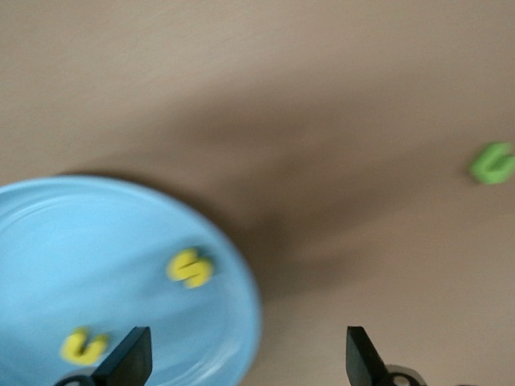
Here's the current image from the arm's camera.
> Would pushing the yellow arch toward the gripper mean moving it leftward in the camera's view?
No.
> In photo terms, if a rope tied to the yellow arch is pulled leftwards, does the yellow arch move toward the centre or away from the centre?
Away from the centre.
